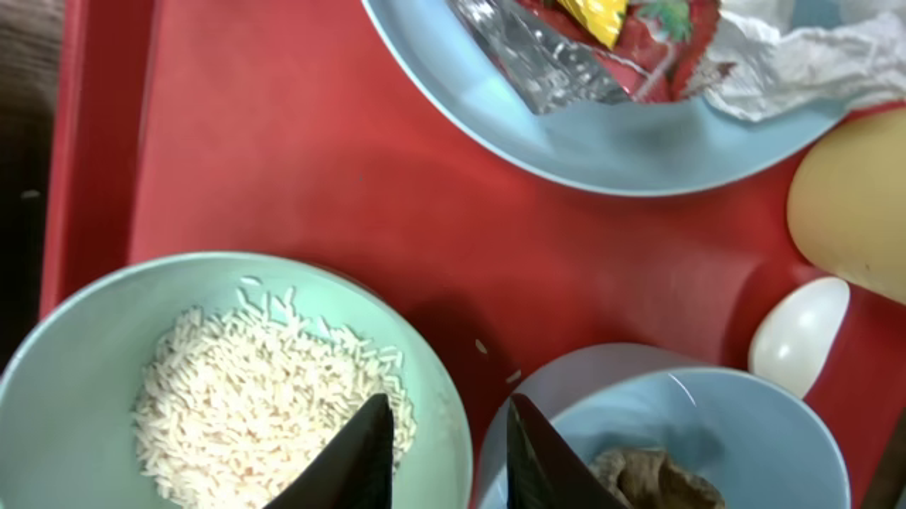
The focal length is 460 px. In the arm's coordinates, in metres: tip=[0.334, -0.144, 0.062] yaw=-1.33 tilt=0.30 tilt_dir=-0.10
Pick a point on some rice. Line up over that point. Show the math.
Rice: at (256, 388)
Where the gripper would land: (430, 317)
Error right in the image ≈ -0.057 m
Error up in the image ≈ -0.019 m
Image right, in the arm's axes = (cos(yaw), sin(yaw)) = (cos(-1.33), sin(-1.33)) = (0.238, -0.971)
Image up, in the arm's axes = (-sin(yaw), cos(yaw)) = (0.971, 0.238)
Move = error right × image right + error up × image up = -0.057 × (0.238, -0.971) + (-0.019) × (0.971, 0.238) = (-0.032, 0.051) m
Target = tip + move = (0.334, -0.144) + (-0.032, 0.051) = (0.302, -0.093) m
Length of the move = √((-0.032)² + 0.051²) = 0.060 m
Lined up before moving (within 0.02 m)? 0.060 ≥ 0.02, so no
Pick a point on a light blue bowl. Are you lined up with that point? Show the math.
Light blue bowl: at (627, 149)
Where the gripper would land: (430, 317)
Error right in the image ≈ 0.065 m
Error up in the image ≈ 0.059 m
Image right, in the arm's axes = (cos(yaw), sin(yaw)) = (cos(-1.33), sin(-1.33)) = (0.238, -0.971)
Image up, in the arm's axes = (-sin(yaw), cos(yaw)) = (0.971, 0.238)
Move = error right × image right + error up × image up = 0.065 × (0.238, -0.971) + 0.059 × (0.971, 0.238) = (0.073, -0.049) m
Target = tip + move = (0.334, -0.144) + (0.073, -0.049) = (0.407, -0.193) m
Length of the move = √(0.073² + (-0.049)²) = 0.088 m
Lined up (within 0.02 m)? 0.088 ≥ 0.02, so no
